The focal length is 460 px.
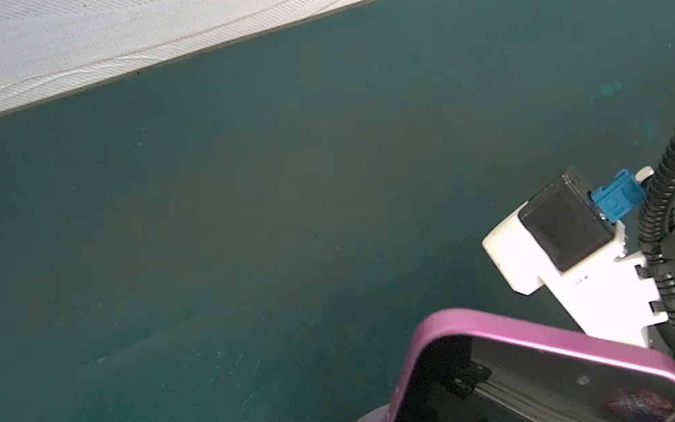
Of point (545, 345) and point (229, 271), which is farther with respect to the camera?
point (229, 271)

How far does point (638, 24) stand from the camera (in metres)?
0.383

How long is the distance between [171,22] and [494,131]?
230 millimetres

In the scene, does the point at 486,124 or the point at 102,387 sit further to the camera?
the point at 486,124

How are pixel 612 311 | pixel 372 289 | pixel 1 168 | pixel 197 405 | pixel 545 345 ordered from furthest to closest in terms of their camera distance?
pixel 1 168 > pixel 372 289 > pixel 197 405 > pixel 612 311 > pixel 545 345

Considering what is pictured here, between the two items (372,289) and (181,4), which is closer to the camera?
(372,289)

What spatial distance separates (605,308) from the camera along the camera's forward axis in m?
0.178

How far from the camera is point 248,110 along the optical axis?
331 mm

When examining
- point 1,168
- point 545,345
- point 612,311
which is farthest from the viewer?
point 1,168

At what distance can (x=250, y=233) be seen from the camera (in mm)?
295

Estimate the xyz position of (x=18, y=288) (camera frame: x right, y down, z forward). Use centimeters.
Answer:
(-17.9, 4.3, 27.6)

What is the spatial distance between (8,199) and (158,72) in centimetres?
11.9

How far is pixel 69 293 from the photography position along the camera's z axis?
0.905ft

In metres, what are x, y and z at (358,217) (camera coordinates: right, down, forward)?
(0.015, 0.005, 0.302)

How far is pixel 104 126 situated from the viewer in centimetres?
32.1

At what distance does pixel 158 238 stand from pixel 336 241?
0.108 metres

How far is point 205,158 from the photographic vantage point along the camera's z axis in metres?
0.314

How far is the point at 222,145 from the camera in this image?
0.319 meters

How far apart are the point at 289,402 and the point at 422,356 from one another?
0.163m

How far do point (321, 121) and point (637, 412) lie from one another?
0.260 meters

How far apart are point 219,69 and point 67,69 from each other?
92mm

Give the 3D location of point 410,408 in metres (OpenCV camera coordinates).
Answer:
(0.021, 0.053, 0.125)

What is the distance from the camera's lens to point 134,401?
25.3cm
